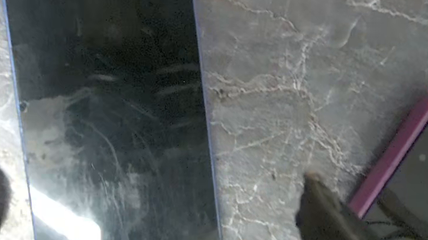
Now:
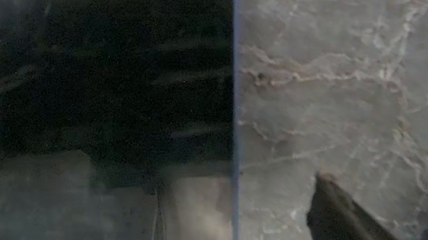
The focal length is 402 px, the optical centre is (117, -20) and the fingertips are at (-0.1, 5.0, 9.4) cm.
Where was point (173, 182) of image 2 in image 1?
[173, 162]
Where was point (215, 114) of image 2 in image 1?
[194, 111]
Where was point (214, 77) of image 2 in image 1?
[191, 88]
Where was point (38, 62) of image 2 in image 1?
[90, 85]
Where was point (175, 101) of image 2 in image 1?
[170, 105]
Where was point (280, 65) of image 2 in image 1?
[232, 84]
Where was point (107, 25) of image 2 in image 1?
[128, 61]
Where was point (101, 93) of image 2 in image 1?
[126, 102]
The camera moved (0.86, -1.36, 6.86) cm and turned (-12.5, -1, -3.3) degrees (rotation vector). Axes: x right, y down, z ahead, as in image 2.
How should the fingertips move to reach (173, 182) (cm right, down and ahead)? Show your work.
Same point in image 1: (173, 162)
Lens distortion: small
Without the rotation = (173, 162) rotated by (12.5, 1, 3.3) degrees = (169, 68)
Disparity in y = 68 − 182 = -114 px
Pixels from centre = 68 − (-20) = 88 px
Depth = (focal length × move down − pixels from centre × move ahead) ÷ disparity = (402 × (-1.36) − 88 × 6.86) ÷ (-114) = (-546.72 − 603.68) ÷ (-114) = -1150.4 ÷ (-114) = 10.1 cm
Right of the camera ≈ 1.4 cm
Down from the camera ≈ 4.8 cm
Offset = (right, down, depth) − fingertips = (1.4, 4.8, 10.1) − (-0.1, 5.0, 9.4) = (1.5, -0.2, 0.7) cm
Between the fingers? maybe
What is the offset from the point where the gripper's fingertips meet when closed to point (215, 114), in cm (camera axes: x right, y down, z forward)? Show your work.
Same point in image 1: (194, 111)
Lens distortion: small
Without the rotation = (194, 111) rotated by (12.5, 1, 3.3) degrees = (193, 24)
Disparity in y = 24 − 114 = -90 px
Pixels from centre = 24 − (-20) = 44 px
Depth = (focal length × move down − pixels from centre × move ahead) ÷ disparity = (402 × (-1.36) − 44 × 6.86) ÷ (-90) = (-546.72 − 301.84) ÷ (-90) = -848.56 ÷ (-90) = 9.4 cm
Right of the camera ≈ 2.3 cm
Down from the camera ≈ 2.9 cm
Offset = (right, down, depth) − fingertips = (2.3, 2.9, 9.4) − (-0.1, 5.0, 9.4) = (2.4, -2.1, 0.0) cm
Between the fingers? no
